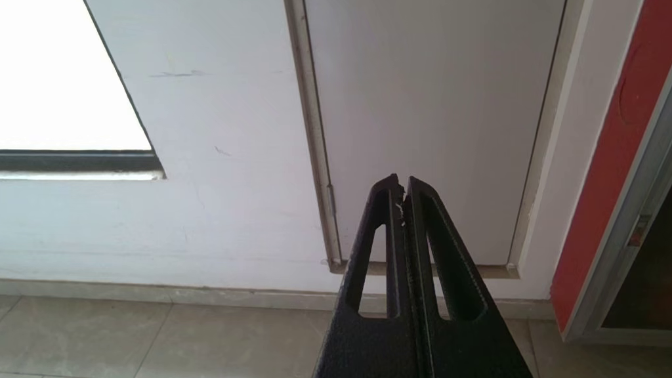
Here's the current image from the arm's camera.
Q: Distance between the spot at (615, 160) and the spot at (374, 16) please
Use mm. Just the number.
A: 567
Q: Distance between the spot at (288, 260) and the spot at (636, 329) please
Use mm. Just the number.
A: 965
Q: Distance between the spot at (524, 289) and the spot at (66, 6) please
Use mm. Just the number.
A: 1390
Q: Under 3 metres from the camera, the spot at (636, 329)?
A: Yes.
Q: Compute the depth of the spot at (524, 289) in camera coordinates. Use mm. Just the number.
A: 1252
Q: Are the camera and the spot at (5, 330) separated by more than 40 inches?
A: Yes.
